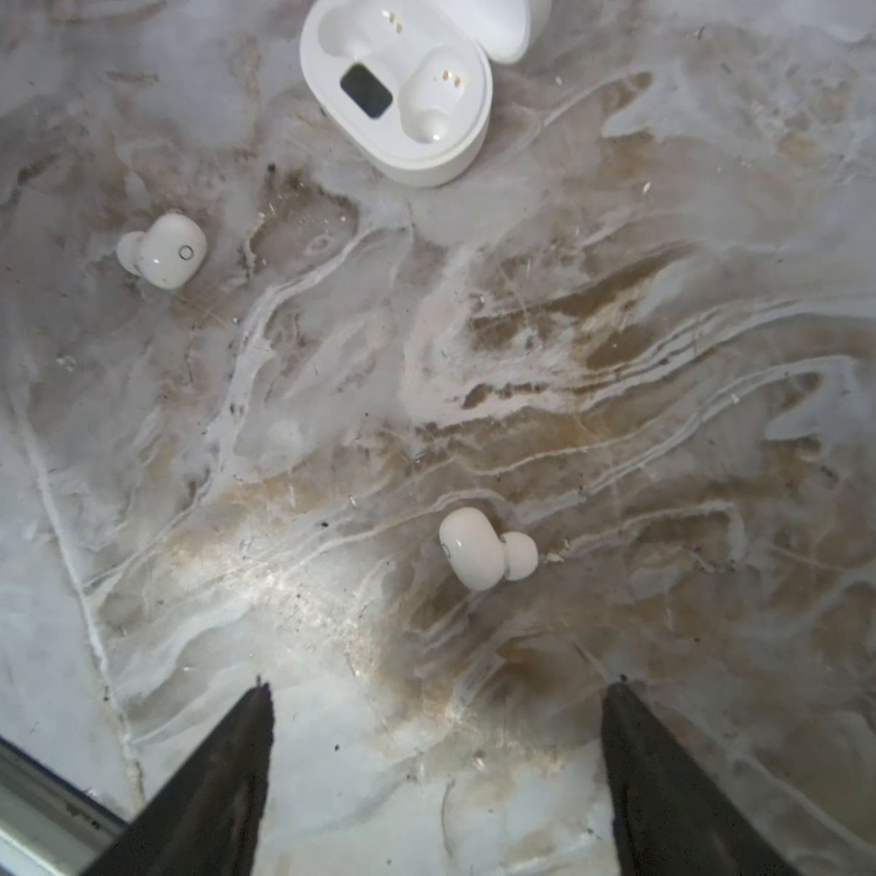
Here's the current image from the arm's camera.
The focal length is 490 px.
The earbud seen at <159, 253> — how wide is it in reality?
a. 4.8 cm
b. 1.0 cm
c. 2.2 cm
c
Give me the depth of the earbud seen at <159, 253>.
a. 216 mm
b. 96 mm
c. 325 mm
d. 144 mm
d
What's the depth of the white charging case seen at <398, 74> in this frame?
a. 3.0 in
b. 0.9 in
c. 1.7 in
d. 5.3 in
d
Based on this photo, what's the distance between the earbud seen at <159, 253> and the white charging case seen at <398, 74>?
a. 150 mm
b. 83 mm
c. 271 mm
b
